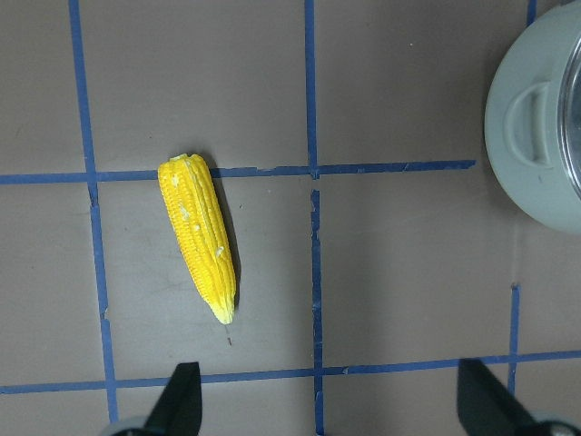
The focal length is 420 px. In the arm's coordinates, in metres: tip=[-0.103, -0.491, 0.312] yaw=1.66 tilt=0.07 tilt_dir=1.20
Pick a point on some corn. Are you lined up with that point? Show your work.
Corn: pixel (188, 193)
Where the gripper would land: (285, 231)
Gap right in the picture ≈ -0.097 m
Gap up in the picture ≈ 0.048 m
Picture right, in the arm's axes = (cos(yaw), sin(yaw)) = (cos(1.66), sin(1.66)) = (-0.089, 0.996)
Picture up, in the arm's axes = (-sin(yaw), cos(yaw)) = (-0.996, -0.089)
Move = gap right × picture right + gap up × picture up = -0.097 × (-0.089, 0.996) + 0.048 × (-0.996, -0.089) = (-0.039, -0.101) m
Target = tip + move = (-0.103, -0.491) + (-0.039, -0.101) = (-0.142, -0.592) m
Distance to move = √((-0.039)² + (-0.101)²) = 0.108 m
Lined up (within 0.02 m)? 0.108 ≥ 0.02, so no
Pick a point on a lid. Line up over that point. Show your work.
Lid: pixel (566, 102)
Where the gripper would land: (285, 231)
Gap right in the picture ≈ 0.222 m
Gap up in the picture ≈ 0.125 m
Picture right, in the arm's axes = (cos(yaw), sin(yaw)) = (cos(1.66), sin(1.66)) = (-0.089, 0.996)
Picture up, in the arm's axes = (-sin(yaw), cos(yaw)) = (-0.996, -0.089)
Move = gap right × picture right + gap up × picture up = 0.222 × (-0.089, 0.996) + 0.125 × (-0.996, -0.089) = (-0.144, 0.210) m
Target = tip + move = (-0.103, -0.491) + (-0.144, 0.210) = (-0.247, -0.281) m
Distance to move = √((-0.144)² + 0.210²) = 0.255 m
Already lined up (within 0.02 m)? 0.255 ≥ 0.02, so no
